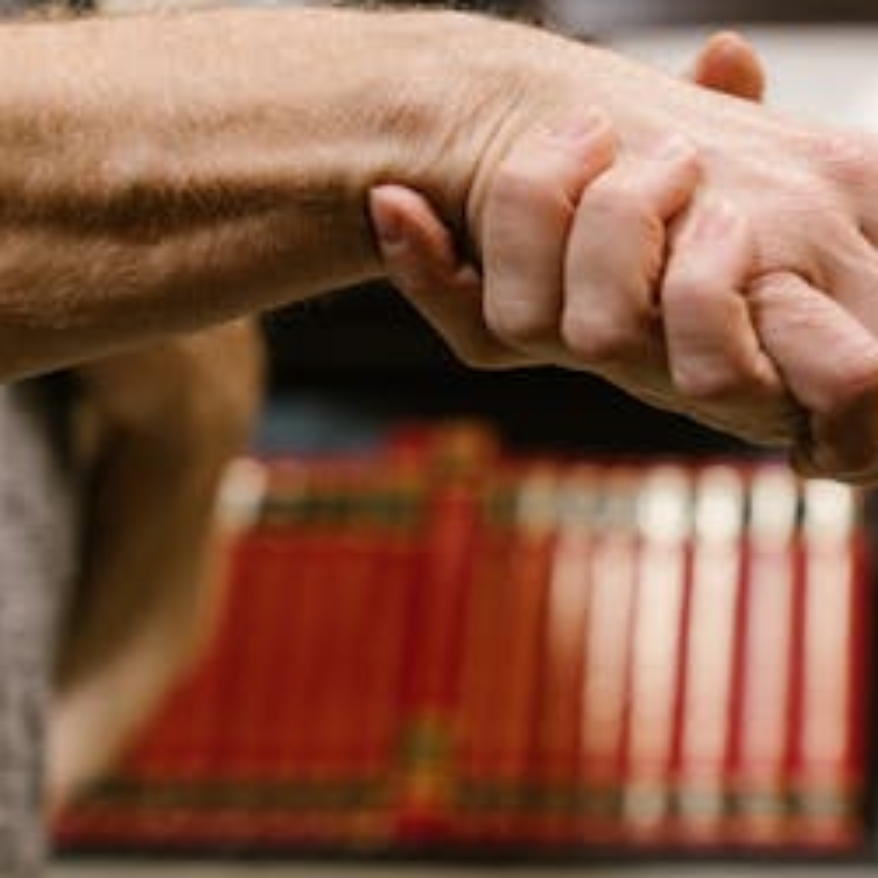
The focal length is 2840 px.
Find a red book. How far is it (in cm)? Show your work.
Pixel: (767, 662)
Endpoints: (757, 844), (774, 466)
Apparent size = √((774 - 757)² + (844 - 466)²) = 378 px
Physical size ≈ 23.1 cm
Distance from the camera = focal length × physical size / apparent size = 2840 × 23.1 / 378 = 173.6 cm
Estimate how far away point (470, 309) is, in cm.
115.3
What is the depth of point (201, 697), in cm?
174.9
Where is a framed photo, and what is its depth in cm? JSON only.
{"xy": [823, 54], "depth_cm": 206.0}
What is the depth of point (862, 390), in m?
1.12
